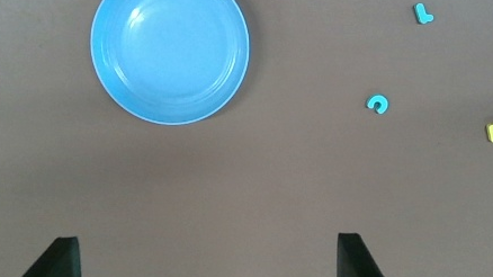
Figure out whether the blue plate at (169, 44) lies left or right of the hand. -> Left
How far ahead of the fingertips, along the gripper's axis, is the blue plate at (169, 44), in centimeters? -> 40 centimeters
